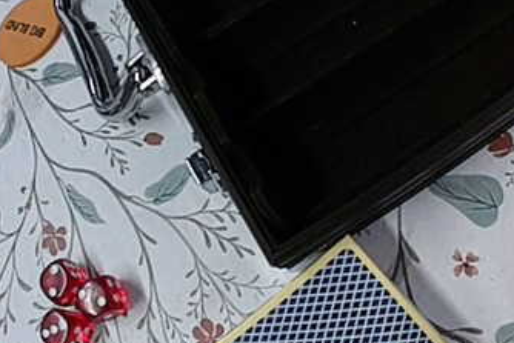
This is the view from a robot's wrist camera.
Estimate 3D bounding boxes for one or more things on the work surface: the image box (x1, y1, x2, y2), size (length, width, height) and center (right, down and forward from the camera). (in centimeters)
1. red dice: [78, 275, 132, 321], [1.7, 1.6, 1.6], [-6.2, 5.4, 20.7] cm
2. red dice: [40, 260, 91, 306], [1.9, 1.8, 1.6], [-8.1, 4.9, 21.4] cm

